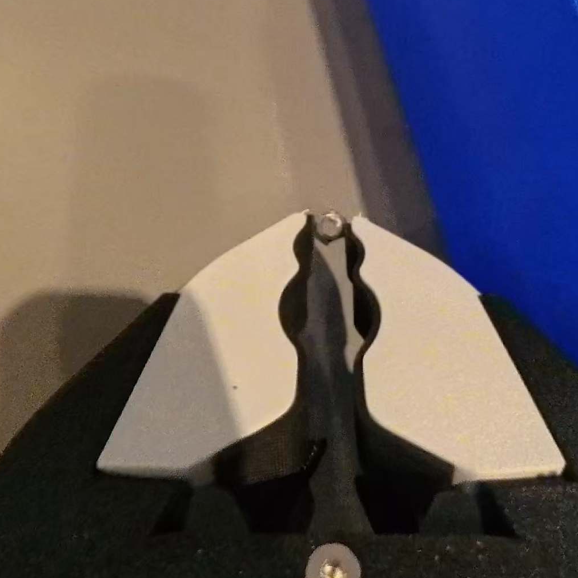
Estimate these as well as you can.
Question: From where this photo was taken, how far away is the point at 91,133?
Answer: Approx. 18.0 centimeters

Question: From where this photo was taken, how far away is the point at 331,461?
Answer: Approx. 15.4 centimeters

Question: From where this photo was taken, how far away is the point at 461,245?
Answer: Approx. 16.5 centimeters

